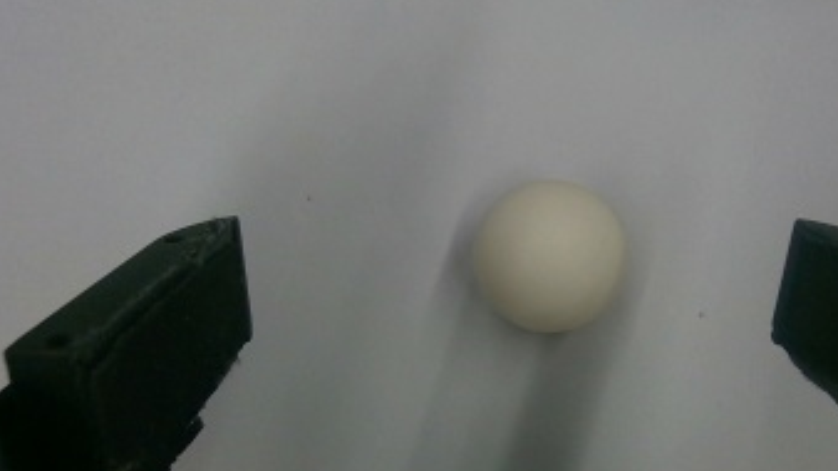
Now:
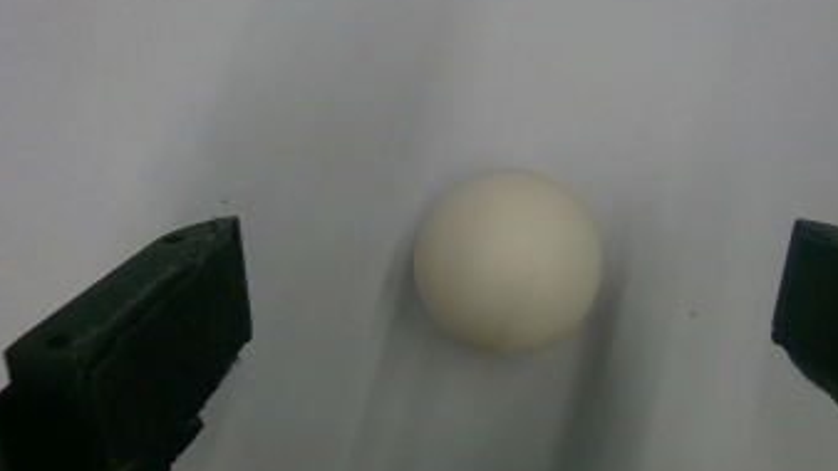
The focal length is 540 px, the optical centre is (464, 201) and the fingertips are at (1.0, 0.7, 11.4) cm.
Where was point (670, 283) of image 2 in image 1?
[684, 286]
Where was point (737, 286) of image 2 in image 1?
[743, 292]
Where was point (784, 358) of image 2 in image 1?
[784, 357]
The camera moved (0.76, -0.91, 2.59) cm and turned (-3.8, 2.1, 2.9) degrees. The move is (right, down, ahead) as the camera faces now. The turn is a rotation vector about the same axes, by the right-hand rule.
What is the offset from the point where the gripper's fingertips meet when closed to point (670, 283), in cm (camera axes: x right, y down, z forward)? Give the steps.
In image 1: (684, 286)
Lens distortion: small
With the camera's turn undone = (684, 286) rotated by (3.8, -2.1, -2.9) degrees = (663, 238)
Disparity in y = 238 − 283 = -45 px
Pixels from centre = 238 − 201 = 37 px
Depth = (focal length × move down − pixels from centre × move ahead) ÷ disparity = (540 × (-0.91) − 37 × 2.59) ÷ (-45) = (-491.4 − 95.83) ÷ (-45) = -587.23 ÷ (-45) = 13.0 cm
Right of the camera = (x − centre x) × depth ÷ focal length = (670 − 464) × 13.0 ÷ 540 = 5.0 cm
Down from the camera = (y − centre y) × depth ÷ focal length = (283 − 201) × 13.0 ÷ 540 = 2.0 cm
Offset = (right, down, depth) − fingertips = (5.0, 2.0, 13.0) − (1.0, 0.7, 11.4) = (4.0, 1.3, 1.6) cm
Between the fingers? maybe
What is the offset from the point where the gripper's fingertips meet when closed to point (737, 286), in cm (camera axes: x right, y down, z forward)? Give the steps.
In image 1: (743, 292)
Lens distortion: small
With the camera's turn undone = (743, 292) rotated by (3.8, -2.1, -2.9) degrees = (720, 241)
Disparity in y = 241 − 286 = -45 px
Pixels from centre = 241 − 201 = 40 px
Depth = (focal length × move down − pixels from centre × move ahead) ÷ disparity = (540 × (-0.91) − 40 × 2.59) ÷ (-45) = (-491.4 − 103.6) ÷ (-45) = -595 ÷ (-45) = 13.2 cm
Right of the camera = (x − centre x) × depth ÷ focal length = (737 − 464) × 13.2 ÷ 540 = 6.7 cm
Down from the camera = (y − centre y) × depth ÷ focal length = (286 − 201) × 13.2 ÷ 540 = 2.1 cm
Offset = (right, down, depth) − fingertips = (6.7, 2.1, 13.2) − (1.0, 0.7, 11.4) = (5.7, 1.4, 1.8) cm
Between the fingers? no
